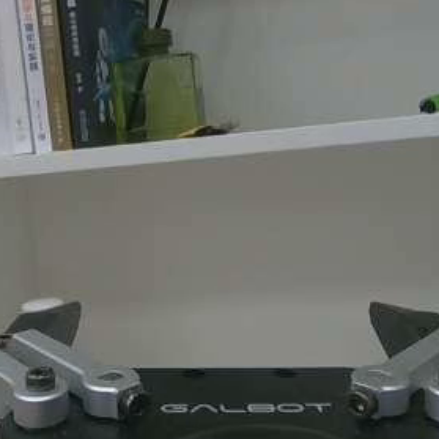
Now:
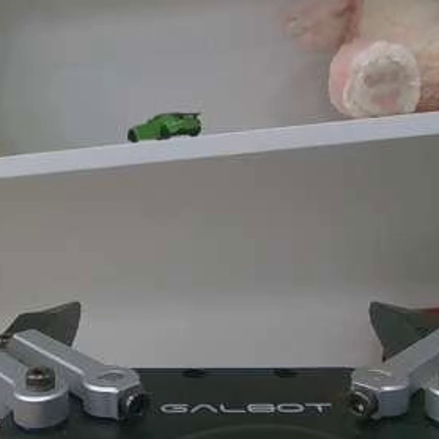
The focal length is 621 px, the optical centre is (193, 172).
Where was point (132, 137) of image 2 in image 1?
[428, 108]
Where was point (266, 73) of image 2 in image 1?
out of view
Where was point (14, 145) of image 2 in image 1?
[234, 123]
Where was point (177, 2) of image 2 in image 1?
out of view
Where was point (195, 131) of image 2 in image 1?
out of view
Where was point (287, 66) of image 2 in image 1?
out of view
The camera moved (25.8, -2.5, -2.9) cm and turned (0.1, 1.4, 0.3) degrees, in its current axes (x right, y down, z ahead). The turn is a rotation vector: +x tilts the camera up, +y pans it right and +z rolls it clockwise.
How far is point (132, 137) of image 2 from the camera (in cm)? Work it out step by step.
Same point in image 1: (428, 108)
Lens distortion: small
Corrected for the turn = (428, 108) rotated by (-0.1, -1.4, -0.3) degrees = (410, 108)
Disparity in x = 410 - 132 = 278 px
Pixels from centre = 410 - 193 = 217 px
Depth = (focal length · move right - pixels from centre · move ahead) / disparity = (621 · 25.8 - 217 · (-2.9)) / 278 = (16021.8 - (-629.3)) / 278 = 16651.1 / 278 = 59.9 cm
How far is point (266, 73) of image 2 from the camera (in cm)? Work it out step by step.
Same point in image 1: out of view, so can't triangulate
Estimated depth ≈ 73.8 cm
